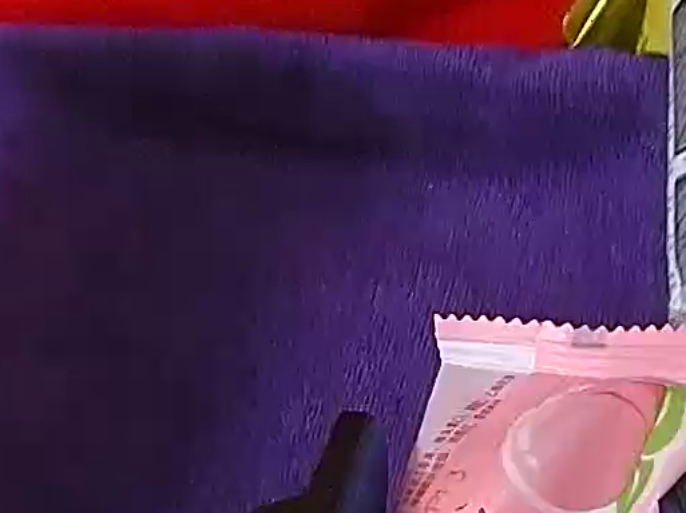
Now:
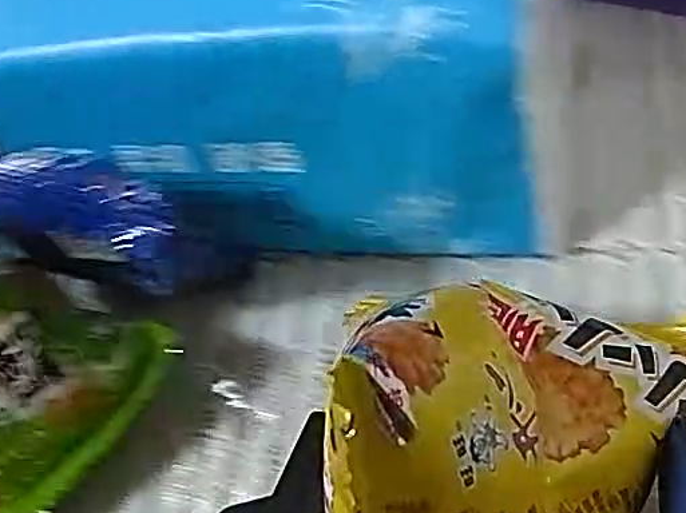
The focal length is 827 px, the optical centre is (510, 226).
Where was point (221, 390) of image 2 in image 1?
out of view
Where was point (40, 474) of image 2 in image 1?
out of view
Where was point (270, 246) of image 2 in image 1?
out of view
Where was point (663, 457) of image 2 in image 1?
on the gripper
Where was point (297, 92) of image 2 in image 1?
out of view
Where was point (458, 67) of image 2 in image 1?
out of view
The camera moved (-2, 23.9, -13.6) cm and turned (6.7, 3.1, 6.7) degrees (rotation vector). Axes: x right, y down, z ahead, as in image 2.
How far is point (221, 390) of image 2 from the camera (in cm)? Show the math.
Same point in image 1: out of view, so can't triangulate
Depth ≈ 15.4 cm
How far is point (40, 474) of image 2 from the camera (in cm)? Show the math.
Same point in image 1: out of view, so can't triangulate
Depth ≈ 13.2 cm
